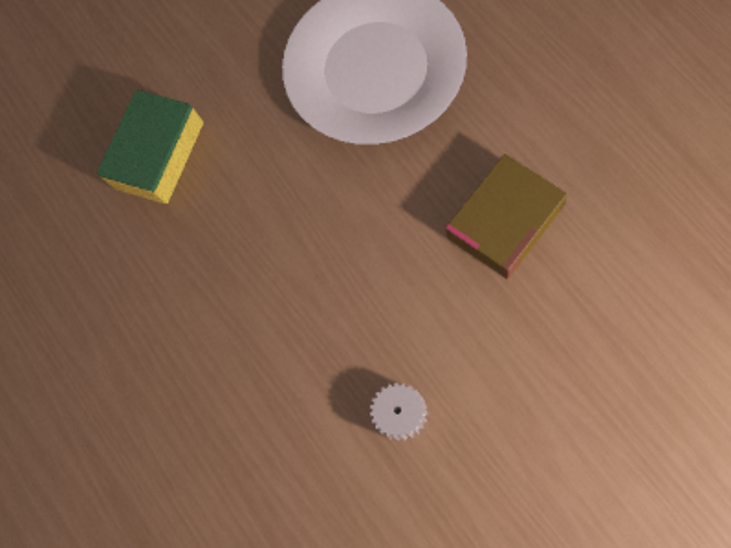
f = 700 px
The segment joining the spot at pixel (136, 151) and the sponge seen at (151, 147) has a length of 1.5 centimeters.
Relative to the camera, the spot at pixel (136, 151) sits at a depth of 71.3 centimeters.
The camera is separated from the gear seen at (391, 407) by 59.8 centimeters.
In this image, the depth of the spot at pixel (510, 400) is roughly 60.4 centimeters.
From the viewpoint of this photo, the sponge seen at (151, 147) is 71.1 centimeters away.
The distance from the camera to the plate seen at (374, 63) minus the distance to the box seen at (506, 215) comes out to 10.2 centimeters.
